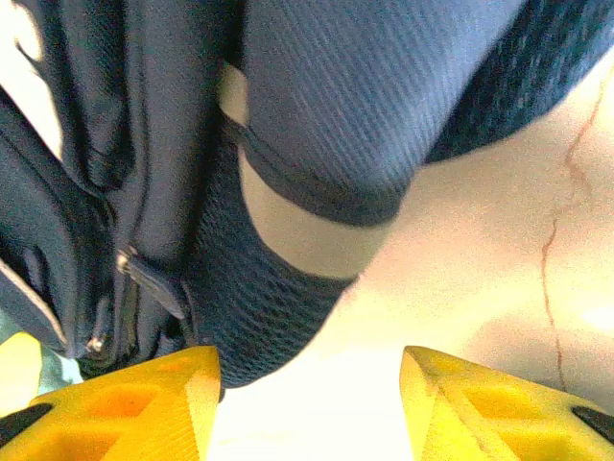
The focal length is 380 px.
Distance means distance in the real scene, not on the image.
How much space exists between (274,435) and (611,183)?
0.759 feet

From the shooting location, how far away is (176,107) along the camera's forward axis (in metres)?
0.088

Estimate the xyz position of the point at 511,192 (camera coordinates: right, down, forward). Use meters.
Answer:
(0.055, -0.010, 0.100)

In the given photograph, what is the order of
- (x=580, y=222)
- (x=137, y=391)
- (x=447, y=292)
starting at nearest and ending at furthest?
(x=137, y=391) → (x=580, y=222) → (x=447, y=292)

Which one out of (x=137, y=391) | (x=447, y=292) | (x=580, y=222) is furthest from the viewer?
(x=447, y=292)

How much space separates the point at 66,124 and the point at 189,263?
5.5cm

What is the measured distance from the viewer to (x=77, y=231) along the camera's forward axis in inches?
5.73

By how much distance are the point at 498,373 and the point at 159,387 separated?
6.6cm

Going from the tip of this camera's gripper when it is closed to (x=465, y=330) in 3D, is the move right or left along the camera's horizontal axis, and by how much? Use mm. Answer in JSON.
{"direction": "right", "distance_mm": 52}

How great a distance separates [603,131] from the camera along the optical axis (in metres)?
0.083

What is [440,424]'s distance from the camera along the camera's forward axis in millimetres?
68

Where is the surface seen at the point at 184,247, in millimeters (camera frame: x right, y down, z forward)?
(-38, 5, 117)

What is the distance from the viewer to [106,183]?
0.118 m

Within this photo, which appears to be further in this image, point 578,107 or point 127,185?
point 127,185

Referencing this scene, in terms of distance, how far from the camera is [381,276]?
0.450 ft

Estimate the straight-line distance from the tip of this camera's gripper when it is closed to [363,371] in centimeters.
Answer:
8.0

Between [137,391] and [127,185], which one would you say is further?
[127,185]

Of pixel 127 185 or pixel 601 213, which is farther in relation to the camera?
pixel 127 185

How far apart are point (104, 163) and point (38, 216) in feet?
0.207

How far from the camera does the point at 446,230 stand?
115mm

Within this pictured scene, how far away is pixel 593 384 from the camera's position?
0.108 m

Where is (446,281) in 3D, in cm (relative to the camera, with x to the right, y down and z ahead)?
(4.6, 1.7, 12.3)

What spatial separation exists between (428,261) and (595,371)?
54 millimetres

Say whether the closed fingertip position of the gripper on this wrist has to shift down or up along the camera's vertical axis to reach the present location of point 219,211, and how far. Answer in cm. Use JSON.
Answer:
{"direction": "up", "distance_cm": 3.9}

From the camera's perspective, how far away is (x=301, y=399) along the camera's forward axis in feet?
0.674

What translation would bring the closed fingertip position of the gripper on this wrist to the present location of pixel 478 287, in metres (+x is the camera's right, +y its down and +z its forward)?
(0.052, -0.016, 0.023)

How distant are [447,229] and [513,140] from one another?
0.103ft
